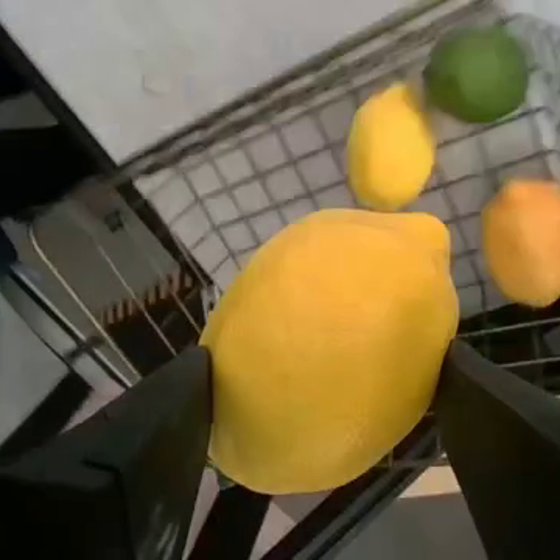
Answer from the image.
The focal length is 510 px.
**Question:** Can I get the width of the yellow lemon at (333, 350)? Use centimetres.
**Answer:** 4.8 cm

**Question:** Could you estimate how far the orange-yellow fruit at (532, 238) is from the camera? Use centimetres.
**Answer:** 27.2 cm

